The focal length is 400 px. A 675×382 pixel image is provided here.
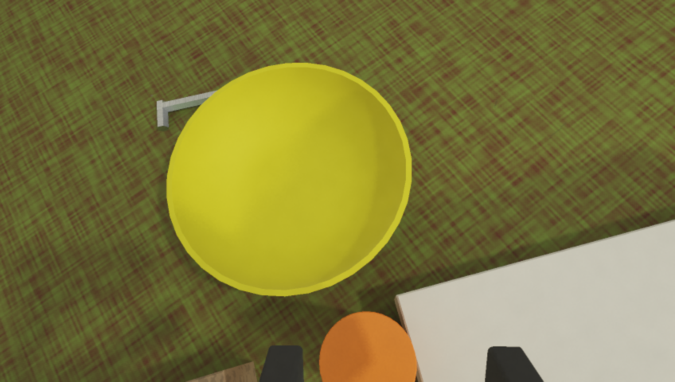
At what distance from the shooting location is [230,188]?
0.252 metres

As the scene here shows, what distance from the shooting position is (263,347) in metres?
0.227

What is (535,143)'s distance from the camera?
249mm

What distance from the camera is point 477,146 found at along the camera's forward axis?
252 millimetres

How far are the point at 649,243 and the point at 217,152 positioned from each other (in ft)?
0.782

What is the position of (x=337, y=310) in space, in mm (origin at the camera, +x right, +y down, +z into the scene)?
(0, 69, 229)

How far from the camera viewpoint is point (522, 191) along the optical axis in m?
0.240

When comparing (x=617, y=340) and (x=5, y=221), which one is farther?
(x=5, y=221)

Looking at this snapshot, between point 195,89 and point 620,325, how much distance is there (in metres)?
0.288

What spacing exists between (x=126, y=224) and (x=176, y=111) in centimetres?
8.5

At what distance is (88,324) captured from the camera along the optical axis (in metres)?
0.241

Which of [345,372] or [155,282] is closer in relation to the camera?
[345,372]

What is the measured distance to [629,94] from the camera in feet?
0.830

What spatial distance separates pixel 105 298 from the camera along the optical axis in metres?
0.245

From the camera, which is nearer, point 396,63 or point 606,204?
point 606,204

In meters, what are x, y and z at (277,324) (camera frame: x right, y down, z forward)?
(-0.035, 0.077, 0.230)
